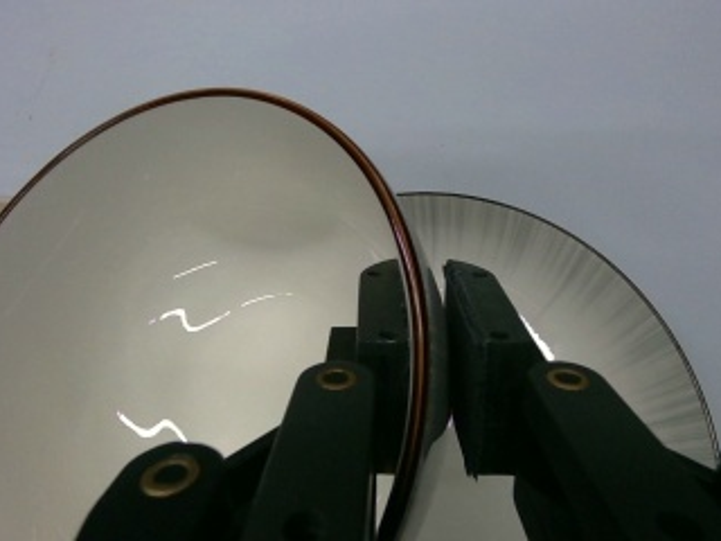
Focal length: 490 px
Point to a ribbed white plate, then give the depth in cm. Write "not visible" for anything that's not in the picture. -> (607, 305), 16 cm
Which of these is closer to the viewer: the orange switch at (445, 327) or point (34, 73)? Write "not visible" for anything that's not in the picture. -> not visible
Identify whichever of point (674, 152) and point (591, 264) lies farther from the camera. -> point (674, 152)
